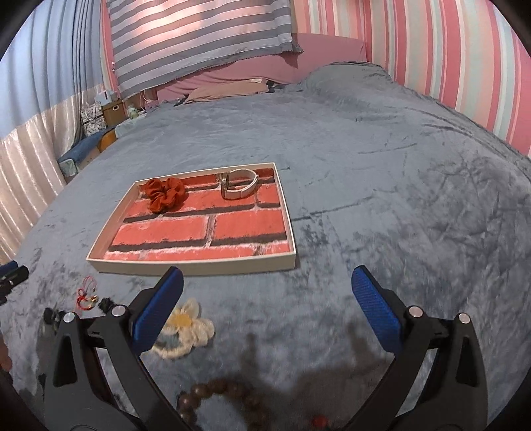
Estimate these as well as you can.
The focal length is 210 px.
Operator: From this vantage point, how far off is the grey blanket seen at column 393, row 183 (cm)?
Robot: 37.1 cm.
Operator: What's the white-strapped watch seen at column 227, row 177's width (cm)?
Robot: 7.0 cm.
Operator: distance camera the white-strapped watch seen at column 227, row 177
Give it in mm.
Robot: 385 mm.
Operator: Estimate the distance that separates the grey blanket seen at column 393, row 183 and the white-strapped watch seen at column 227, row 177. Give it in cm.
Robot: 34.4 cm.
